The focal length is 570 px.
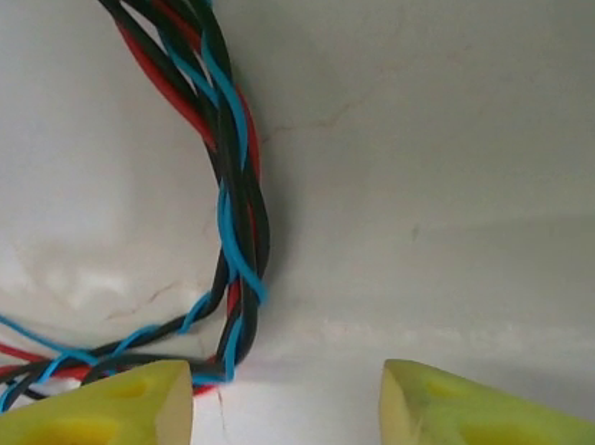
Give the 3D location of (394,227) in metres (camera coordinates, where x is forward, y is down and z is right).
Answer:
(0.121, 0.001, 0.020)

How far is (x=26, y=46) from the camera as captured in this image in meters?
0.157

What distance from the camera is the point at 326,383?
0.144 metres

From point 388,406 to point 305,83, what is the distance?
0.218ft

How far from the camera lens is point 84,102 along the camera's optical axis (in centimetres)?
15.3

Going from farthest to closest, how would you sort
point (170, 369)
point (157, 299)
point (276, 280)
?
point (157, 299) → point (276, 280) → point (170, 369)

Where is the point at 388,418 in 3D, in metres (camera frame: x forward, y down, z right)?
(0.093, 0.031, 0.015)

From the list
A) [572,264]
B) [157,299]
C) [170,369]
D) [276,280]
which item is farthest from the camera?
[157,299]

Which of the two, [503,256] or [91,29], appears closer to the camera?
[503,256]

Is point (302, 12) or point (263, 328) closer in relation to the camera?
point (302, 12)

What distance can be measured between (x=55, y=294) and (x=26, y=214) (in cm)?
2.9

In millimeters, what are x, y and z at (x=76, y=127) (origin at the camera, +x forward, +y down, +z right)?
(158, -27, -63)

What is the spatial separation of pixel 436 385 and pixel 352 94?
0.196 feet

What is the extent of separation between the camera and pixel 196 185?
14.3cm

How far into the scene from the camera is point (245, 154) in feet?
0.404

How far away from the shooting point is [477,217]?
112 millimetres

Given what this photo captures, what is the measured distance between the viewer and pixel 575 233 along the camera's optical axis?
10.4 centimetres

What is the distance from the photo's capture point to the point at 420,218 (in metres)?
0.118

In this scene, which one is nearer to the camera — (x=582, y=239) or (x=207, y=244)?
(x=582, y=239)

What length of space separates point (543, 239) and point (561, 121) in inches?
0.88

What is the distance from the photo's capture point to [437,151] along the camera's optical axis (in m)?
0.111

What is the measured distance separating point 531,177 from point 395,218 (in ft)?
0.092

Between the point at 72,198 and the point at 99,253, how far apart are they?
0.061ft
